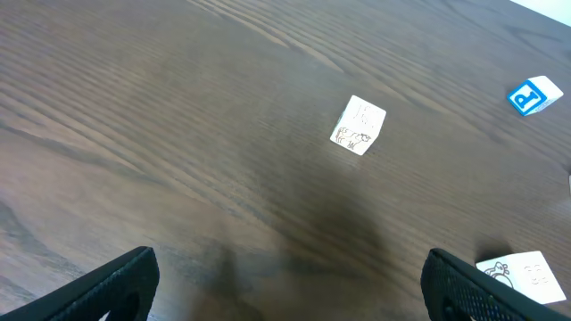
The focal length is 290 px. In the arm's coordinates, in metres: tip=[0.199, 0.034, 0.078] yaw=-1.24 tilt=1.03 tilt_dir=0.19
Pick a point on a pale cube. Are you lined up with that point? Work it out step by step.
Pale cube: pixel (359, 125)
Where the gripper would land if it went straight down: (251, 296)
Gap right in the picture ≈ 0.068 m
Gap up in the picture ≈ 0.117 m
Picture right, in the arm's axes = (cos(yaw), sin(yaw)) = (cos(-1.24), sin(-1.24)) = (0.325, -0.946)
Picture up, in the arm's axes = (-sin(yaw), cos(yaw)) = (0.946, 0.325)
Move = gap right × picture right + gap up × picture up = 0.068 × (0.325, -0.946) + 0.117 × (0.946, 0.325) = (0.133, -0.026) m
New position = tip + move = (0.199, 0.034) + (0.133, -0.026) = (0.332, 0.008) m
Length of the move = √(0.133² + (-0.026)²) = 0.136 m
Lined up (within 0.02 m)? 0.136 ≥ 0.02, so no
